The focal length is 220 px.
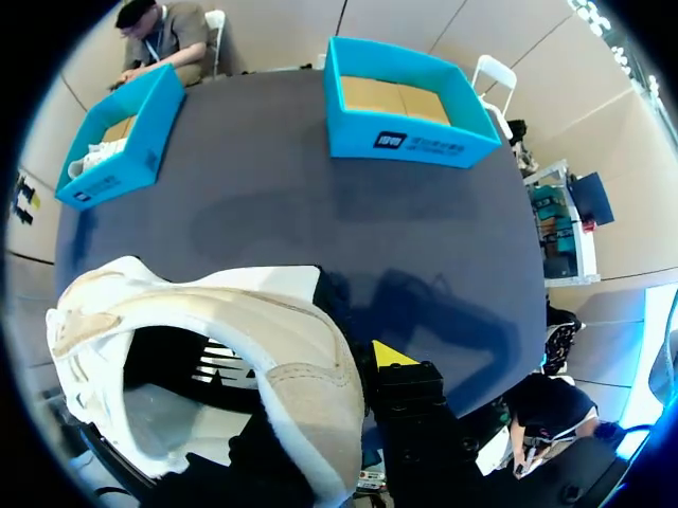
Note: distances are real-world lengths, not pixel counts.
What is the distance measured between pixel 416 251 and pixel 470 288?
0.545 ft

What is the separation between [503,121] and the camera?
1.167 meters

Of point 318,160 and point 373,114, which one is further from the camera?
point 318,160

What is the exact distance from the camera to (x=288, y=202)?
39.3 centimetres

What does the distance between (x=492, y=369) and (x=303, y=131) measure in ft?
2.432

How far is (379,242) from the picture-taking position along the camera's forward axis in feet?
1.391

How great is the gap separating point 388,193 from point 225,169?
34.2cm

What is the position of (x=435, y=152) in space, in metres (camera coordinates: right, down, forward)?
(0.181, -0.237, 0.428)

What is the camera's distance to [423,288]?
0.433 meters

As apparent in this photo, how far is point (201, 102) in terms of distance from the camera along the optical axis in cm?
36.8

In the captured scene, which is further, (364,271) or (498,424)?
(498,424)

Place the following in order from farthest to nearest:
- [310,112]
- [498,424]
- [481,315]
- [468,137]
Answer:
1. [498,424]
2. [481,315]
3. [310,112]
4. [468,137]

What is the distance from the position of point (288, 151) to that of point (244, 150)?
97 millimetres

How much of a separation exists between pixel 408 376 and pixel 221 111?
609mm

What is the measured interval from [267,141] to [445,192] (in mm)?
417

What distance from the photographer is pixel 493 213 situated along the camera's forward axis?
1.681 ft

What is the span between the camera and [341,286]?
397mm

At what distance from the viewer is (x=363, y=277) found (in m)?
0.408

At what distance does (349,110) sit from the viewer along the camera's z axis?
292 mm

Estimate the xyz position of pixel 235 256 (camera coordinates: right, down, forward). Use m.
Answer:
(-0.211, -0.007, 0.359)

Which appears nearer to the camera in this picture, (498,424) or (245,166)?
(245,166)

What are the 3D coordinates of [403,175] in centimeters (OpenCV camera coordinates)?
(10.8, -18.7, 45.8)

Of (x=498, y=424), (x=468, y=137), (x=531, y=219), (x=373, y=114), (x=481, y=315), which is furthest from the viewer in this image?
(x=498, y=424)
